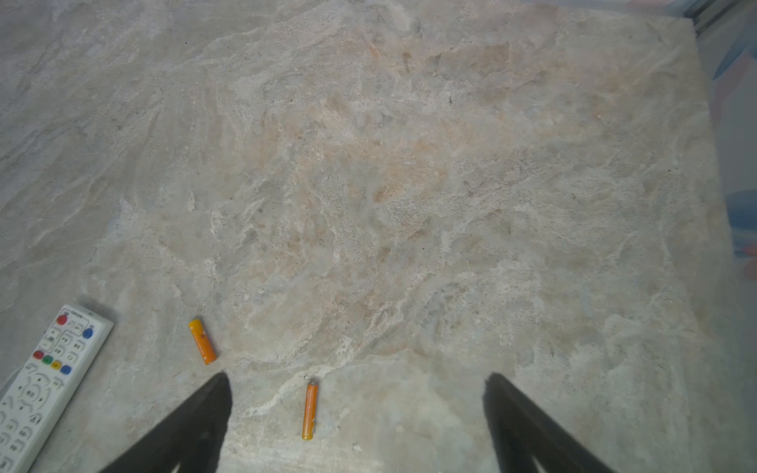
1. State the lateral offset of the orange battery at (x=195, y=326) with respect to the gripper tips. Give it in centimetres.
Left by 15.9 cm.
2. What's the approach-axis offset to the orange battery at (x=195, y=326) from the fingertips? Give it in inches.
5.4 in.
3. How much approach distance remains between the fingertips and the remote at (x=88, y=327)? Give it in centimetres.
13.6 cm.
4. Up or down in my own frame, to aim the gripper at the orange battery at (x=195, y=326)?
Down.
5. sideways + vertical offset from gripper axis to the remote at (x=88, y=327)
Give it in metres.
Left by 0.263 m, down by 0.104 m.
